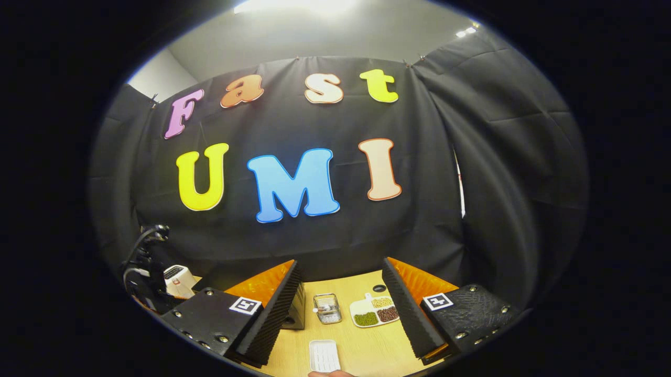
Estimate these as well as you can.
**Question:** How far does the spot at (461, 98) lie from the point of view of this shot in m?
**Answer:** 0.521 metres

**Question:** Depth of the spot at (341, 186) from the viewer in m?
**Answer:** 0.677 metres

**Question:** Estimate the distance that separates the spot at (224, 232) and the spot at (461, 98). (in m)
**Answer:** 1.297 metres

**Question:** The spot at (409, 157) is how far from the camera in m?
**Answer:** 0.722 metres

**Question:** Need depth of the spot at (337, 98) from the camera. (in m)
**Answer:** 0.670 metres

